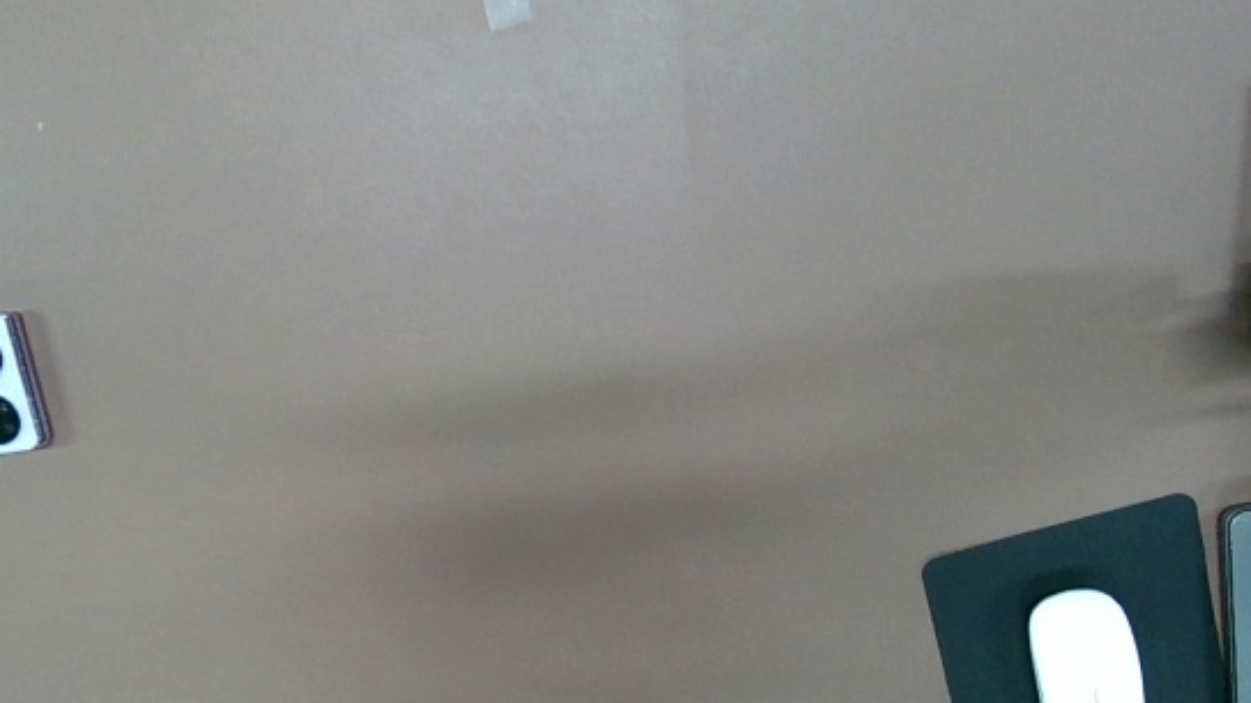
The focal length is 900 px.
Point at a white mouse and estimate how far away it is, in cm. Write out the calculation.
Location: (1086, 671)
Endpoints: (1035, 681), (1139, 660)
Apparent span = √((1139 − 1035)² + (681 − 660)²) = 106 px
Real span ≈ 6.0 cm
Distance = focal length × real span ÷ apparent span = 900 × 6.0 ÷ 106 = 50.9 cm
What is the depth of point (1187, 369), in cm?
50.5
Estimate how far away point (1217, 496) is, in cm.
52.1
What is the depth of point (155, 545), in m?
0.57
